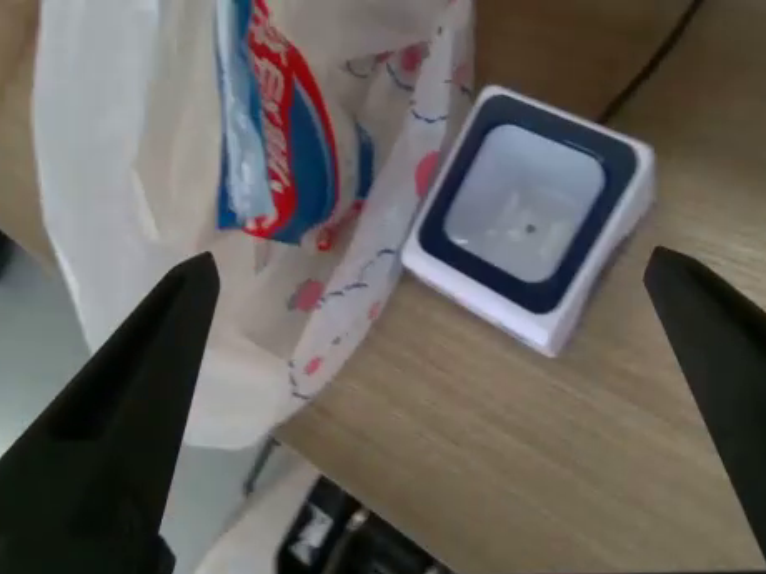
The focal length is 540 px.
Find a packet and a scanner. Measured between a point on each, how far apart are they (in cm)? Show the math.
Packet: at (272, 125), depth ~ 27.7 cm
Scanner: at (530, 217), depth ~ 25.9 cm
Difference in the image plane ~ 13.6 cm
Depth difference = 27.7 - 25.9 = 1.8 cm
Total distance = sqrt(difference in the image plane**2 + depth difference**2) = sqrt(13.6**2 + 1.8**2) = 13.7 cm
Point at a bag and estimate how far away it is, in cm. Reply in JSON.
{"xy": [139, 250], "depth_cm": 29.5}
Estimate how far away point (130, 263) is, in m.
0.298
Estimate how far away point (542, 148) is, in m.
0.262
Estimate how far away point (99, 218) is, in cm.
28.2
